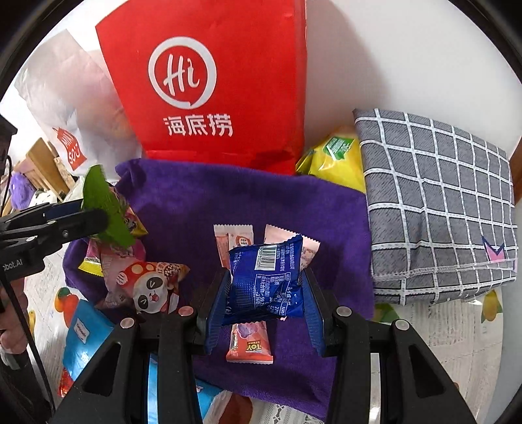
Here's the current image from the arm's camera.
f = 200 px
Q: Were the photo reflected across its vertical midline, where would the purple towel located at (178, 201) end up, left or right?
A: Right.
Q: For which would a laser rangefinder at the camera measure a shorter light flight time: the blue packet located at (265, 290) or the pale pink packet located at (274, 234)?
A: The blue packet.
